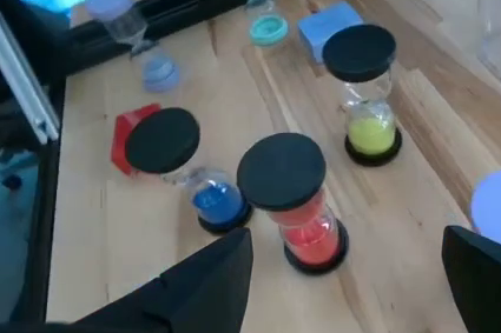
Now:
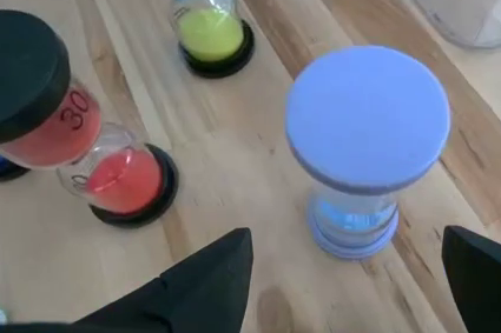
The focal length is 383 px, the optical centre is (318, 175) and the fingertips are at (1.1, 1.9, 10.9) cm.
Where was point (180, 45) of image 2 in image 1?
[348, 142]
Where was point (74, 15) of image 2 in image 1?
[265, 118]
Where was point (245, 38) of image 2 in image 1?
[396, 138]
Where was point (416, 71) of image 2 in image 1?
out of view
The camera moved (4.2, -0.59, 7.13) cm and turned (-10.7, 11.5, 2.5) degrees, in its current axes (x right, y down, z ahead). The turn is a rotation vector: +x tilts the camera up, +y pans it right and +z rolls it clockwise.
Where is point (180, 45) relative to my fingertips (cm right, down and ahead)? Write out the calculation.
Same point in image 1: (348, 142)
Lens distortion: small
With the camera's turn undone = (348, 142) rotated by (10.7, -11.5, -2.5) degrees = (267, 68)
Disparity in x = 267 - 180 = 87 px
Pixels from centre = 267 - 318 = -51 px
Depth = (focal length × move right - pixels from centre × move ahead) / disparity = (383 × 4.2 - (-51) × 7.13) / 87 = (1608.6 - (-363.63)) / 87 = 1972.23 / 87 = 22.7 cm
Right of the camera = (x - centre x) × depth / focal length = (180 - 318) × 22.7 / 383 = -8.2 cm
Down from the camera = (y - centre y) × depth / focal length = (45 - 175) × 22.7 / 383 = -7.7 cm
From the fingertips = (right, down, depth) - fingertips = (-8.2, -7.7, 22.7) - (1.1, 1.9, 10.9) = (-9.3, -9.6, 11.8) cm
Between the fingers? no
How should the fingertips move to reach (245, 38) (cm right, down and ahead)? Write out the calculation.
Same point in image 1: (396, 138)
Lens distortion: small
With the camera's turn undone = (396, 138) rotated by (10.7, -11.5, -2.5) degrees = (316, 63)
Disparity in x = 316 - 245 = 71 px
Pixels from centre = 316 - 318 = -2 px
Depth = (focal length × move right - pixels from centre × move ahead) / disparity = (383 × 4.2 - (-2) × 7.13) / 71 = (1608.6 - (-14.26)) / 71 = 1622.86 / 71 = 22.9 cm
Right of the camera = (x - centre x) × depth / focal length = (245 - 318) × 22.9 / 383 = -4.4 cm
Down from the camera = (y - centre y) × depth / focal length = (38 - 175) × 22.9 / 383 = -8.2 cm
From the fingertips = (right, down, depth) - fingertips = (-4.4, -8.2, 22.9) - (1.1, 1.9, 10.9) = (-5.5, -10.1, 12.0) cm
Between the fingers? no
